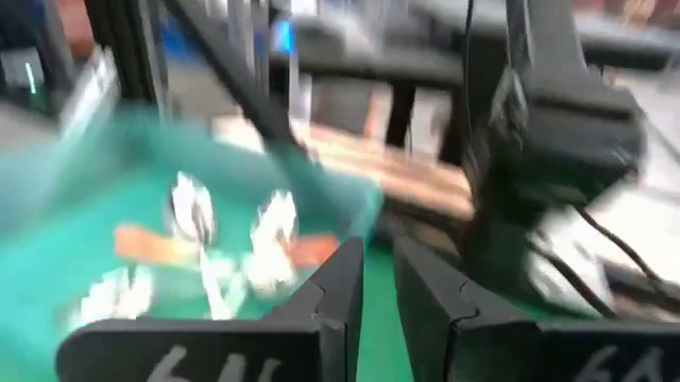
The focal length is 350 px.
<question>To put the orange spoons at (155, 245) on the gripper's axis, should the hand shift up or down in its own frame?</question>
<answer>down</answer>
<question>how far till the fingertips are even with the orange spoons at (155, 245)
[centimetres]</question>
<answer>approx. 13.8 cm</answer>
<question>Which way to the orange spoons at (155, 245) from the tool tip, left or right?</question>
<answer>left</answer>
